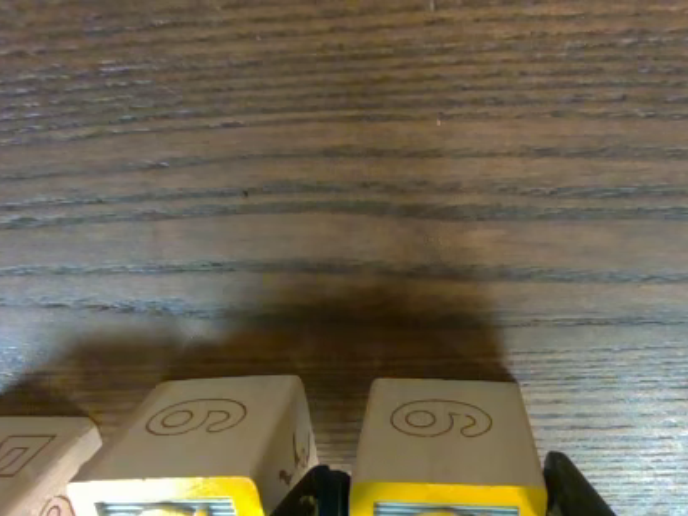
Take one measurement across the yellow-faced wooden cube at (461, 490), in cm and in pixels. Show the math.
Actual span ≈ 2.8 cm
Endpoints: (350, 490), (544, 490)
Span in pixels = 544 - 350 = 194 px
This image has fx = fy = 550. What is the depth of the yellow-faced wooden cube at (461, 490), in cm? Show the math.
Distance from the camera = focal length × actual span / span in pixels = 550 × 2.8 / 194 = 7.9 cm
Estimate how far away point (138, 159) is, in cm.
9.7
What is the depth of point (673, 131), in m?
0.092
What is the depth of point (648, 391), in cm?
11.0
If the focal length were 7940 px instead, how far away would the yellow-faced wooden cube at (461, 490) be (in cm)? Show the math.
Distance from the camera = focal length × actual span / span in pixels = 7940 × 2.8 / 194 = 114.6 cm
